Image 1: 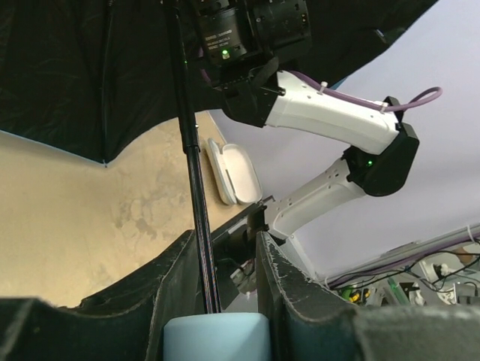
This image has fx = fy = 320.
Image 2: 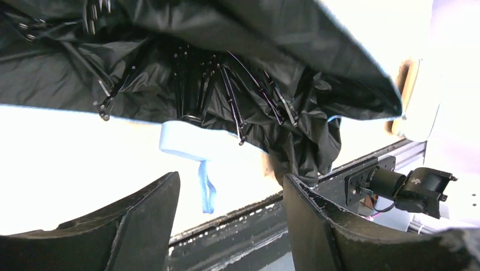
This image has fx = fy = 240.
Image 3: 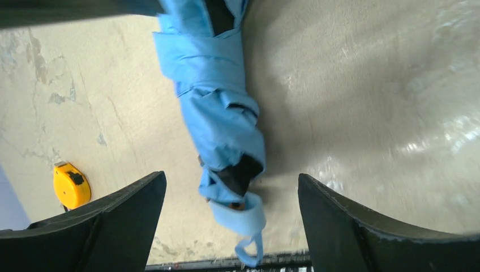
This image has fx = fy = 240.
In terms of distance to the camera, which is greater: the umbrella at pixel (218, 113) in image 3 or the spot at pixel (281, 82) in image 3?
spot at pixel (281, 82) in image 3
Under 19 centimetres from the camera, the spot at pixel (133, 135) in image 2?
no
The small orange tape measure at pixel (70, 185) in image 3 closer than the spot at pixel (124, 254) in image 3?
no
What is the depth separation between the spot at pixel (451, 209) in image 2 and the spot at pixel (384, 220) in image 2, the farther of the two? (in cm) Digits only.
25.1
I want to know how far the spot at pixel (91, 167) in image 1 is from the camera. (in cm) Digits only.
57.5
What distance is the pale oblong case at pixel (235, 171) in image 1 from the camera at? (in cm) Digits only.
88.9
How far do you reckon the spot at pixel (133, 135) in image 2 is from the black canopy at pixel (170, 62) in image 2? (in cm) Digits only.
9.0
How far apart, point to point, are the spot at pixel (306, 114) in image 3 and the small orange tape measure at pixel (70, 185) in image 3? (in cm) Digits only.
33.4
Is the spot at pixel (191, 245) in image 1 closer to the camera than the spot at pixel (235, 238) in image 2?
yes
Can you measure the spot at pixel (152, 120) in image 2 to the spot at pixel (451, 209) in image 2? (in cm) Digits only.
50.8
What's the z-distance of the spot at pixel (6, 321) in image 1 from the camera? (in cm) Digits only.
3.2
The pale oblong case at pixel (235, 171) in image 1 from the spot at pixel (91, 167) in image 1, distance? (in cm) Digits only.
40.3
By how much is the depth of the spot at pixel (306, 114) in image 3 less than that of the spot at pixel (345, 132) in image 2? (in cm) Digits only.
30.3
